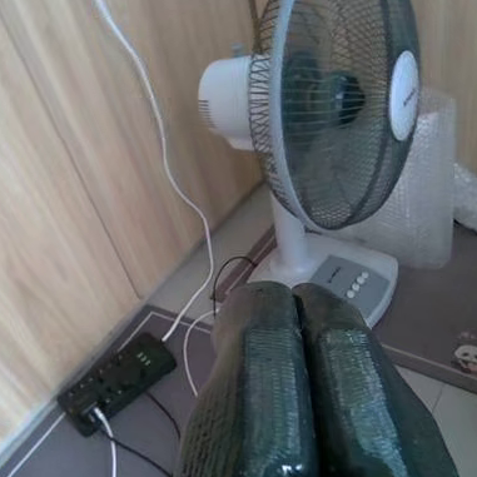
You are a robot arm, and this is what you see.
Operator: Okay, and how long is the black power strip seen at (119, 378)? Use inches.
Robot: 7.6 in
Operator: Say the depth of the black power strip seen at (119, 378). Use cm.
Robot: 85.8 cm
